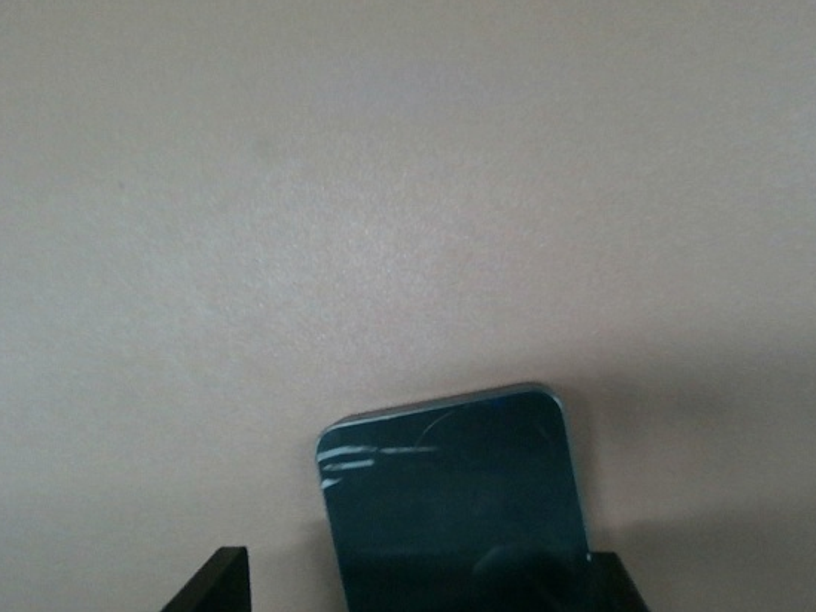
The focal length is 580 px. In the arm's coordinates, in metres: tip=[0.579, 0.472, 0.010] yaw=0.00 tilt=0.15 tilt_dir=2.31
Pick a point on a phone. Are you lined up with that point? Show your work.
Phone: pixel (455, 517)
Where the gripper would land: (423, 565)
Offset right in the image: about 0.009 m
Offset up in the image: about 0.014 m
Image right, in the arm's axes = (cos(yaw), sin(yaw)) = (cos(0.00), sin(0.00)) = (1.000, 0.000)
Image up, in the arm's axes = (-sin(yaw), cos(yaw)) = (0.000, 1.000)
Move = offset right * image right + offset up * image up = 0.009 * (1.000, 0.000) + 0.014 * (0.000, 1.000) = (0.009, 0.014) m
Goal = tip + move = (0.579, 0.472) + (0.009, 0.014) = (0.588, 0.486) m
Distance to move = sqrt(0.009^2 + 0.014^2) = 0.017 m
Lined up (within 0.02 m)? 0.017 < 0.02, so yes
